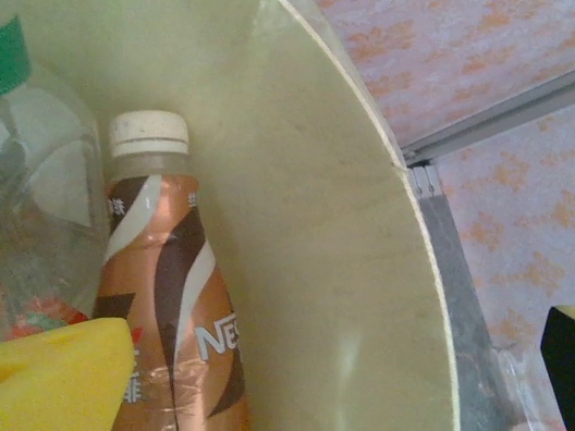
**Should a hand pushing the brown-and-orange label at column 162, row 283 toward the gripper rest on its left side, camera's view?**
Yes

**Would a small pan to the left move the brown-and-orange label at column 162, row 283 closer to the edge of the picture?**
No

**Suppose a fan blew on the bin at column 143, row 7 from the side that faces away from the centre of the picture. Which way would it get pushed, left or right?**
Right

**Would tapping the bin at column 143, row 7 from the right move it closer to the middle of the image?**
No

